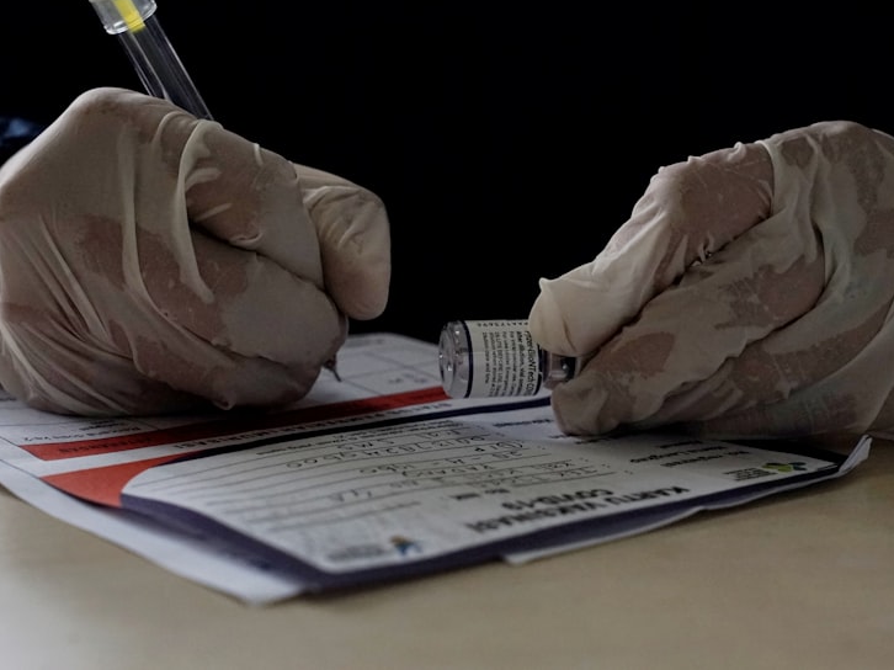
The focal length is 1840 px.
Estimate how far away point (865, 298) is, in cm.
45.4
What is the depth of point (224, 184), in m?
0.456
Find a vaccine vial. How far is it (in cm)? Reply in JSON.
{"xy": [496, 360], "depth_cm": 46.5}
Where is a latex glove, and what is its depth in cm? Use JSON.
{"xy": [161, 266], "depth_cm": 45.4}
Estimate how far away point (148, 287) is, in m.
0.454
